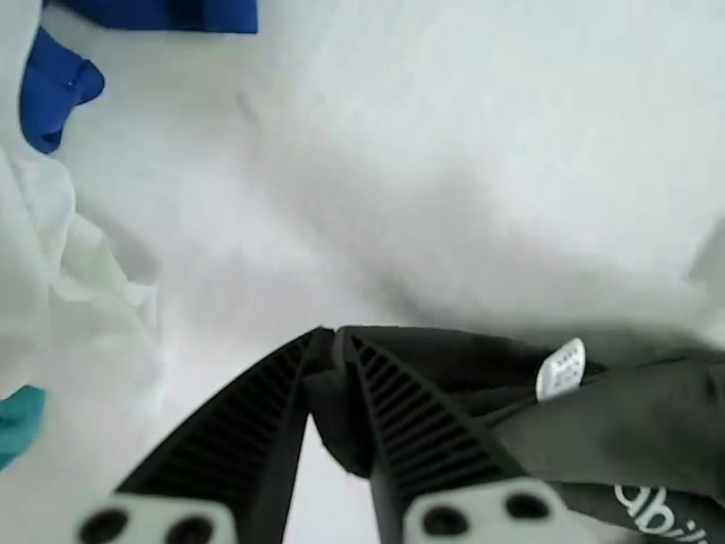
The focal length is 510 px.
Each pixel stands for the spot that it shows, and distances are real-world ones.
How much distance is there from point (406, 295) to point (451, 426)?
0.287ft

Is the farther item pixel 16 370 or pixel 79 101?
pixel 16 370

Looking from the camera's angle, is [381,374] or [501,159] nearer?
[381,374]

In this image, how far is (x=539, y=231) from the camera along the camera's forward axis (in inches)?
6.75

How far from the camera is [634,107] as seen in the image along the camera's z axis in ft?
0.52

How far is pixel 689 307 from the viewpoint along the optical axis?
0.18 metres

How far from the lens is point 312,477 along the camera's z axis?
0.686 feet

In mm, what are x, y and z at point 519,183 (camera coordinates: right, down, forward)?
(51, -29, 165)

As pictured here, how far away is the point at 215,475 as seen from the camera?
8.5 centimetres

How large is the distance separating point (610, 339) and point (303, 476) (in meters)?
0.13

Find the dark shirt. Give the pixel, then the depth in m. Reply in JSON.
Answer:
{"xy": [634, 435], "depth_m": 0.164}

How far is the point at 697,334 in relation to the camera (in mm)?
188

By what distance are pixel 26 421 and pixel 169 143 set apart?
4.69 inches

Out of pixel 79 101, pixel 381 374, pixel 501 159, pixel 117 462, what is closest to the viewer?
pixel 381 374

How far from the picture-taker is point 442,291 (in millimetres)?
179

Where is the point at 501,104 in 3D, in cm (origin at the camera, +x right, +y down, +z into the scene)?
(4.2, -5.1, 15.6)

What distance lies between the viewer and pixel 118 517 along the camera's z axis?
0.239 ft

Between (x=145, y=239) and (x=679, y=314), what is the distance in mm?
188
